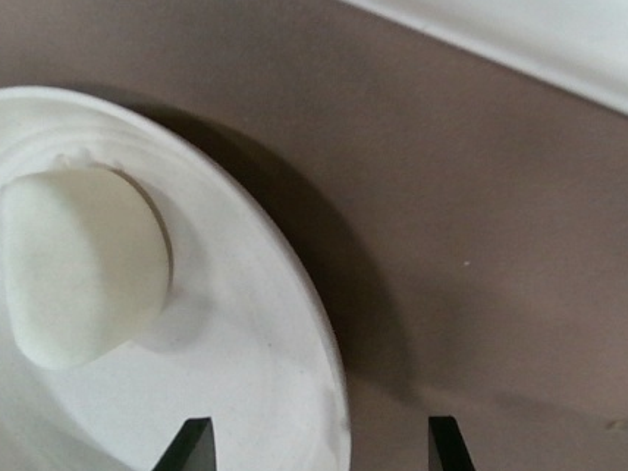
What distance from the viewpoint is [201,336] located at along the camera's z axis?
21.0cm

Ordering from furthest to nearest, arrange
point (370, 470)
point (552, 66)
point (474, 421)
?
1. point (370, 470)
2. point (474, 421)
3. point (552, 66)

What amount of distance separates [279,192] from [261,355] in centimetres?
5.8

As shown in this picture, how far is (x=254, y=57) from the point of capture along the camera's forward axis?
0.568 ft

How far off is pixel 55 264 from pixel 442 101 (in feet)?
0.409

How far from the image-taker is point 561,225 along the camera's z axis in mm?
150

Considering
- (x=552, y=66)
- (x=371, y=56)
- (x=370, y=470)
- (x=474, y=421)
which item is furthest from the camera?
(x=370, y=470)

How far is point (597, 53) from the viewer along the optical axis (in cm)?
13.0

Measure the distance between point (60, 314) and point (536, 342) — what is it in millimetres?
145

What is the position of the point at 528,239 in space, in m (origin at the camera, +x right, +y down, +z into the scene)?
(0.060, 0.001, 0.154)

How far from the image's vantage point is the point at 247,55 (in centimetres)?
17.4

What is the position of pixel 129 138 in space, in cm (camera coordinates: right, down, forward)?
(-5.9, -3.1, 18.7)

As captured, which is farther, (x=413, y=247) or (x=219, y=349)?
(x=219, y=349)

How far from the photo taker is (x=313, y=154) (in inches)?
6.87

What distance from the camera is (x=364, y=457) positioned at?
202 millimetres

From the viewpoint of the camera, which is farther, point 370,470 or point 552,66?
point 370,470

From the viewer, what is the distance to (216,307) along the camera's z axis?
202 mm

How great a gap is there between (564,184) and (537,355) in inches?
2.06

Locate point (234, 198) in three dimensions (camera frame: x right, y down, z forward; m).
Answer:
(-0.022, -0.010, 0.161)

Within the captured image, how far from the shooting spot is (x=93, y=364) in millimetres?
239

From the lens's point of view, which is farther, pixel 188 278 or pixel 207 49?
pixel 188 278

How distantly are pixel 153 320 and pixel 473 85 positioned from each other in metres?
0.139

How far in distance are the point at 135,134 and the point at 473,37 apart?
10.8cm
